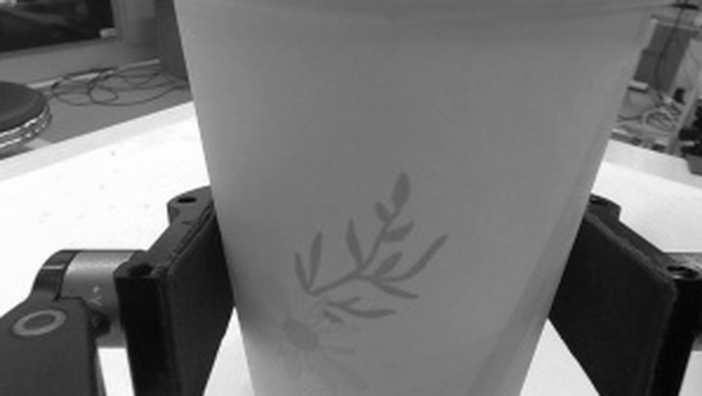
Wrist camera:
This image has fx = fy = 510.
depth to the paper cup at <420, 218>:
6.4 centimetres
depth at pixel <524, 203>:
6.7 centimetres
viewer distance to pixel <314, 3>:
5.4 centimetres
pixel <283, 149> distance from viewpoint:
6.4 centimetres
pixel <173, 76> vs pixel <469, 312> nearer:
Pixel <469, 312>
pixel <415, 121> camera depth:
5.8 centimetres
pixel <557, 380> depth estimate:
22.0 centimetres
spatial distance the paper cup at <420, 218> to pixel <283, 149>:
1.9 centimetres
